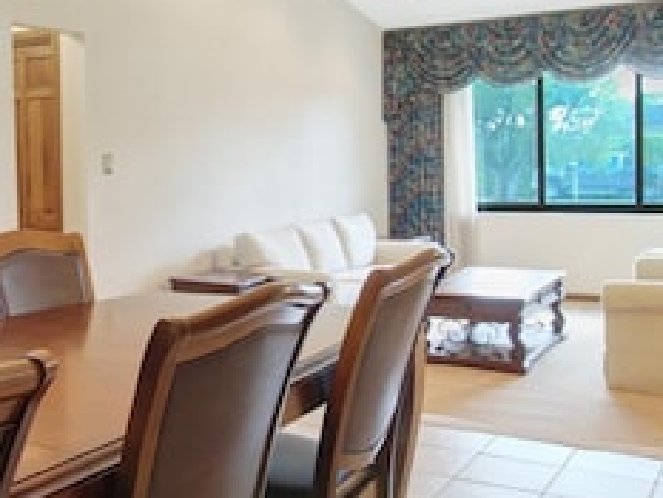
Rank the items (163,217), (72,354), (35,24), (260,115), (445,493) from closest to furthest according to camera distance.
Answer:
1. (72,354)
2. (445,493)
3. (35,24)
4. (163,217)
5. (260,115)

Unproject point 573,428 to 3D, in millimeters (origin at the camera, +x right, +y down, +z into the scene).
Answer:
(971, 736, 3901)

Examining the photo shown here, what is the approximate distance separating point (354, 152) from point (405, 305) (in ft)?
18.6

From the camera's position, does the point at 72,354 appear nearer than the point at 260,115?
Yes

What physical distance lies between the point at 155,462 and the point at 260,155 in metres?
4.81

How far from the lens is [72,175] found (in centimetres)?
442

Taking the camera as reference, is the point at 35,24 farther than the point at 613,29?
No

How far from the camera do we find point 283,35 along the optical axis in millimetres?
6245

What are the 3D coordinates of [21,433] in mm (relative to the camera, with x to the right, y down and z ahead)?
(-321, 190, 877)

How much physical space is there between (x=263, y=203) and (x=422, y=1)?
237 cm

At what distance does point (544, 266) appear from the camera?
7709 millimetres

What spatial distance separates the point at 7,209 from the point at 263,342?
295cm

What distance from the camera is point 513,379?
4.74 meters

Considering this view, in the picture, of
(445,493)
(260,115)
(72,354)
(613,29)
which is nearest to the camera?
(72,354)

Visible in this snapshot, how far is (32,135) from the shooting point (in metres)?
4.67

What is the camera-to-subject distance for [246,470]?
149 centimetres

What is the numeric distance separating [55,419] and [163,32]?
395cm

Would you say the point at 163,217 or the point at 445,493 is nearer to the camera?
the point at 445,493

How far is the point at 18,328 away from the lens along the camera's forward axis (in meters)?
2.06

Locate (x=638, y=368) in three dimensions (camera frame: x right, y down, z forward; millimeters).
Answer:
(1419, 556, 4491)

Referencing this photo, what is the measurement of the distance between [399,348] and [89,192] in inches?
112

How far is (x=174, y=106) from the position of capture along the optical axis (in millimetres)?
5033

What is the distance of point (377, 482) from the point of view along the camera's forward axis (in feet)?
7.06
